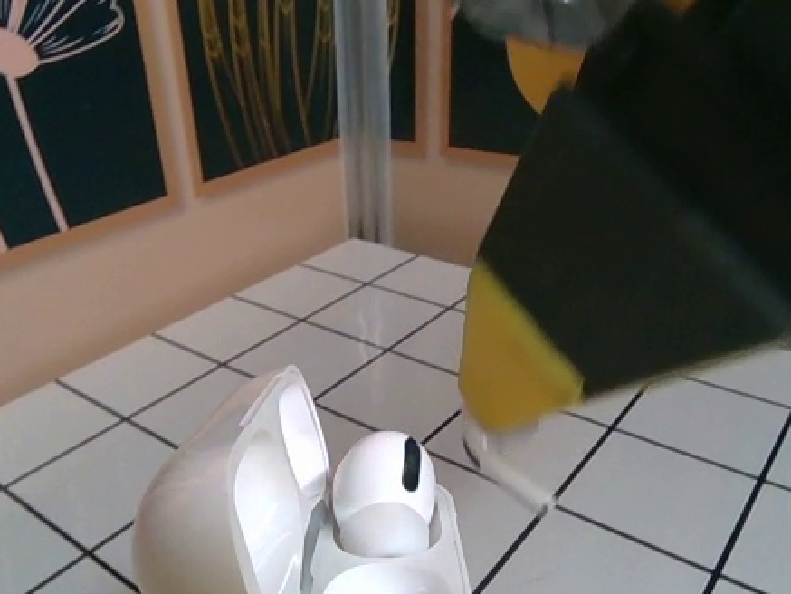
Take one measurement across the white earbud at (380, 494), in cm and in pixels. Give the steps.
Physical span ~ 1.5 cm
Opposite edges: (332, 494), (435, 494)
Span in pixels = 435 - 332 = 103 px
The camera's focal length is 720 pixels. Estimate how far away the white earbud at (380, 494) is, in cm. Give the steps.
Distance = focal length * physical span / span in pixels = 720 * 1.5 / 103 = 10.5 cm
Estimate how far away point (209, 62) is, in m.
0.646
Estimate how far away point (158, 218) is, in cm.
65.1
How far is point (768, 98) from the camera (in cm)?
10.6
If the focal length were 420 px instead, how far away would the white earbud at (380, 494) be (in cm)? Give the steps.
Distance = focal length * physical span / span in pixels = 420 * 1.5 / 103 = 6.1 cm
